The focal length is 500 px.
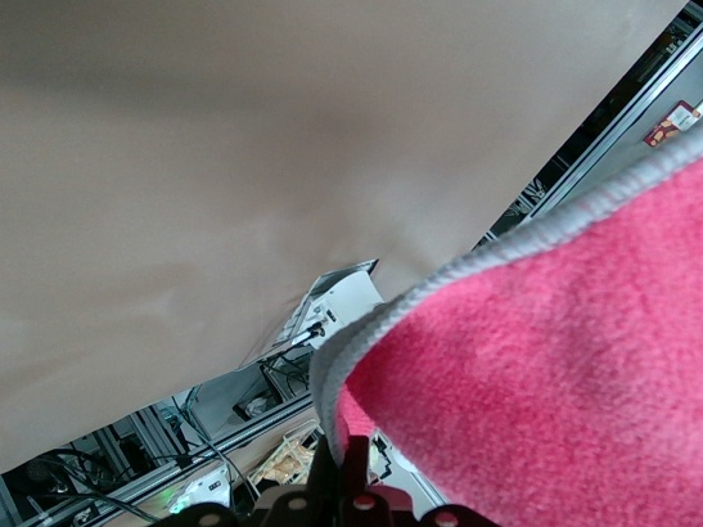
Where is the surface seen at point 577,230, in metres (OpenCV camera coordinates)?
(0.070, -0.010, 0.150)

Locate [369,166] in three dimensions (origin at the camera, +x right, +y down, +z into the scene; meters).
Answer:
(0.028, -0.149, 0.769)

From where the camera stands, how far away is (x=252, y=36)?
1.498 ft

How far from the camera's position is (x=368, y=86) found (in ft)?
2.03

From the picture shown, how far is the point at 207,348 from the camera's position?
2.892 ft

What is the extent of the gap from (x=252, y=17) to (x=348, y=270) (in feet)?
2.14

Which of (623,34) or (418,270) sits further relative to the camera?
(418,270)

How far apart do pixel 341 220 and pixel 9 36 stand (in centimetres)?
55.8

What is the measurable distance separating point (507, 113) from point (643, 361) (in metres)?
0.90

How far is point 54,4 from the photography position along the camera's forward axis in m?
0.34

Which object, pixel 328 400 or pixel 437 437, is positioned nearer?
pixel 328 400

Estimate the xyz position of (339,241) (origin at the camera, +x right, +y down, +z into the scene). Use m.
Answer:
(-0.020, -0.040, 0.904)

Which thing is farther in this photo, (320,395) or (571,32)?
(571,32)

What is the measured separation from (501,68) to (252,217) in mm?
474

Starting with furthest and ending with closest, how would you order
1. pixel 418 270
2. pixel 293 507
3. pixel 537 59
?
pixel 418 270 → pixel 537 59 → pixel 293 507

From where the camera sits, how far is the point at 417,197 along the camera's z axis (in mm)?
987

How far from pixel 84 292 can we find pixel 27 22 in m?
0.31

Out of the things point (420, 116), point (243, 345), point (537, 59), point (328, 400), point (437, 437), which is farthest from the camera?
point (243, 345)

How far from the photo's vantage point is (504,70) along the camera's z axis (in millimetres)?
814

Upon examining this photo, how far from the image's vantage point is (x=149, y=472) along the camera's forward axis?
4.463 feet

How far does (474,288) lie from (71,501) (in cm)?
139.8

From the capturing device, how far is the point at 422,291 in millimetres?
145

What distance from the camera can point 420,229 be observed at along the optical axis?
1157 millimetres
